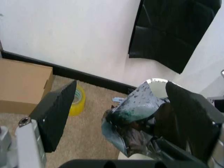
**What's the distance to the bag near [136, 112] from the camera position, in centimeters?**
19.7 centimeters.

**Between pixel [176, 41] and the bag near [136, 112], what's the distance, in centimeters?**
45.3 centimeters.

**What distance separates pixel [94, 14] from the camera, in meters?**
0.499 meters.

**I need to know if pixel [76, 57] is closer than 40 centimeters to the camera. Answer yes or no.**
No.

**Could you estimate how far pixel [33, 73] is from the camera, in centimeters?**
52.6 centimeters.

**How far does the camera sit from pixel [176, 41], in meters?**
0.521 meters.

